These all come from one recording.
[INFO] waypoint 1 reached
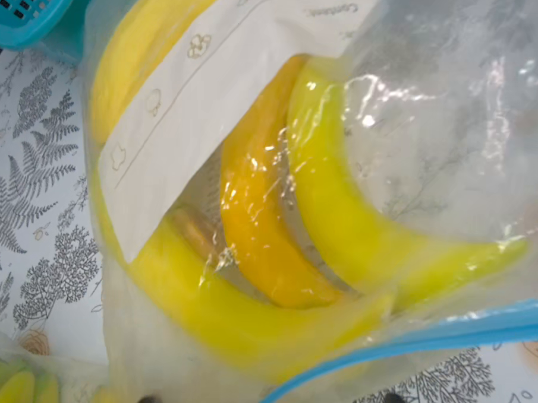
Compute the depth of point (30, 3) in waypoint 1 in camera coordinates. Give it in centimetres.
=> 39.9 centimeters.
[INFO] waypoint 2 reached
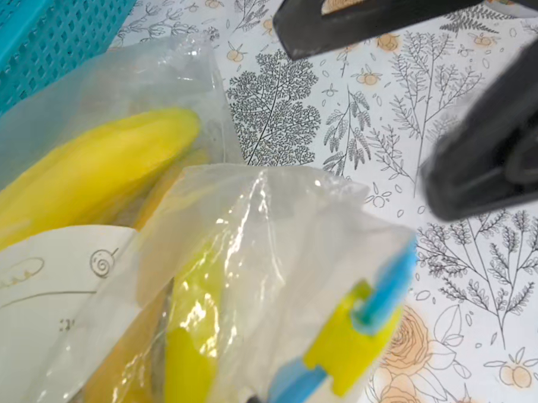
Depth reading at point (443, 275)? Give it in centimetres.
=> 26.3 centimeters.
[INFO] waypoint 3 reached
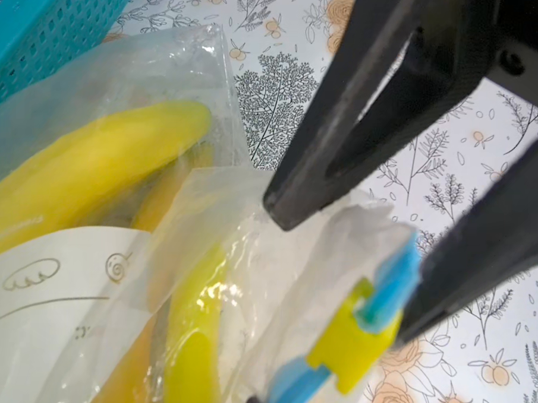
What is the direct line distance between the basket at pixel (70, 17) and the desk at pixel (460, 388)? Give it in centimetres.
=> 34.1 centimeters.
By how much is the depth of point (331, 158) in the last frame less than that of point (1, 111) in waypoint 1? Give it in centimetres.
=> 32.5 centimeters.
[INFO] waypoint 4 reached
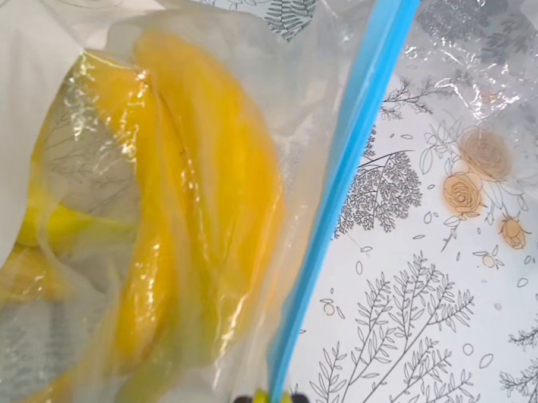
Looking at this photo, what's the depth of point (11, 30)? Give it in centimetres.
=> 15.9 centimeters.
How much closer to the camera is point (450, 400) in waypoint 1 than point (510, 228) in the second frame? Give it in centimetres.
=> 10.4 centimeters.
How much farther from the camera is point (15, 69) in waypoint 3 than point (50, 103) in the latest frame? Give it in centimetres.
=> 6.2 centimeters.
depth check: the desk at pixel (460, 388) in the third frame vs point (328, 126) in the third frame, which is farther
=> The desk at pixel (460, 388) in the third frame.
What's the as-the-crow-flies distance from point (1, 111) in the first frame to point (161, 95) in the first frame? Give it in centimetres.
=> 34.7 centimeters.
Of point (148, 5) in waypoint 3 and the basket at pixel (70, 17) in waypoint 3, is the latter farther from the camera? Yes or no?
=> No.
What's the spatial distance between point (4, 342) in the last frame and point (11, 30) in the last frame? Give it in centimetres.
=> 12.7 centimeters.
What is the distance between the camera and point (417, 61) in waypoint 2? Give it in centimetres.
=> 33.8 centimeters.
